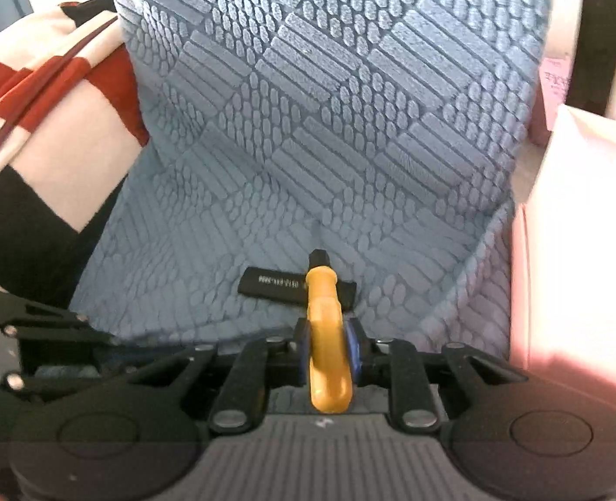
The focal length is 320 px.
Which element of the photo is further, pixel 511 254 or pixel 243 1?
pixel 511 254

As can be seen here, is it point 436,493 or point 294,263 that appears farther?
point 294,263

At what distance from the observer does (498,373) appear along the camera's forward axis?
0.224ft

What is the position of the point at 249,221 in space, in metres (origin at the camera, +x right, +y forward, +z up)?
(-0.048, 0.260, 0.023)

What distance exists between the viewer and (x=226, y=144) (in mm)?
252

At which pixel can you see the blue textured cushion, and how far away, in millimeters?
(364, 109), 193 millimeters

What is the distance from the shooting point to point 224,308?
8.59 inches

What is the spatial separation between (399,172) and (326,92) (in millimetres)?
74

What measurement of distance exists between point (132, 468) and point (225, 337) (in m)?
0.166

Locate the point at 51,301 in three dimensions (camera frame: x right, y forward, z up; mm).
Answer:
(-257, 243, -50)

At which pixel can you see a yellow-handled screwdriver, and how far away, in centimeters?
[323,292], 14.9 centimeters

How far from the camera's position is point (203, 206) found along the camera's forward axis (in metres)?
0.277

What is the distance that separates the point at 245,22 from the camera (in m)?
0.171

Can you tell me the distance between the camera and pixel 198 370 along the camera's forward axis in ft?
0.249

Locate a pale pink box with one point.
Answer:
(582,196)

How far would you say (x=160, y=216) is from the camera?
0.929ft

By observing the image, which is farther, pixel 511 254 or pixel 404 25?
pixel 511 254

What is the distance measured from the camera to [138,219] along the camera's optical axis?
0.923 ft

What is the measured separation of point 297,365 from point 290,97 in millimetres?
183

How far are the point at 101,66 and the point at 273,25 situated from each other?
20.6 centimetres
